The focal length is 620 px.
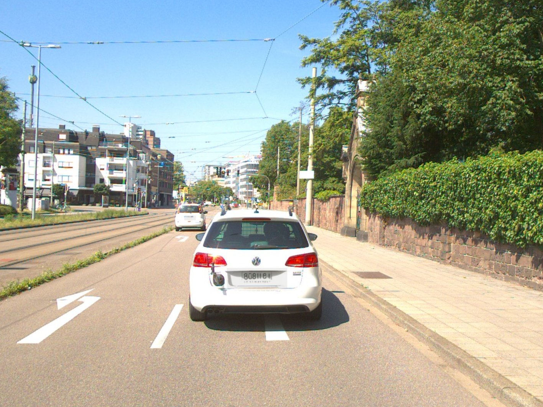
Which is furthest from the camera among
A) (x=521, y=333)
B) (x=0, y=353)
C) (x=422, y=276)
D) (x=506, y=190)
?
(x=422, y=276)

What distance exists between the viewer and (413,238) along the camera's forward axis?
1853 cm

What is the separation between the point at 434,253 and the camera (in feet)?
53.3

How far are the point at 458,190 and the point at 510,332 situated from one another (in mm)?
7490

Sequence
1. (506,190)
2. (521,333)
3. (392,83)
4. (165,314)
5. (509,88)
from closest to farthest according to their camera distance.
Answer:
(521,333), (165,314), (506,190), (509,88), (392,83)

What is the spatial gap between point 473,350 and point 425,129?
16.3 meters

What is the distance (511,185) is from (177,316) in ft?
21.5

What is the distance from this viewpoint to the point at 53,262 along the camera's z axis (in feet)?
53.4

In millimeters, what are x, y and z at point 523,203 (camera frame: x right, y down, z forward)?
(4446, 6, 10768)

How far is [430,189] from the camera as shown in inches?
623

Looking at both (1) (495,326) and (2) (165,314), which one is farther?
(2) (165,314)

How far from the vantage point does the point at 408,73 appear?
19.8 metres

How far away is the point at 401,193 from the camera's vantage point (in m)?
18.7

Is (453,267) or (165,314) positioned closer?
(165,314)

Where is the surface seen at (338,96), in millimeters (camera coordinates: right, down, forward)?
(3338, -5079, 30696)

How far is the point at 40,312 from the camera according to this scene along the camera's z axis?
872 cm

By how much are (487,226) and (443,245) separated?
10.4 ft

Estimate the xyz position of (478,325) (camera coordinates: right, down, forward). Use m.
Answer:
(2.51, 1.41, 7.43)

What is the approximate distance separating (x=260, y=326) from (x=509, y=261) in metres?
6.37

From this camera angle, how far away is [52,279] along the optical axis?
12730mm

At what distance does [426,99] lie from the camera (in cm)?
2071

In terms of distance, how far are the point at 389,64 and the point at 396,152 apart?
3.02 metres

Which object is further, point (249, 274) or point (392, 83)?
point (392, 83)
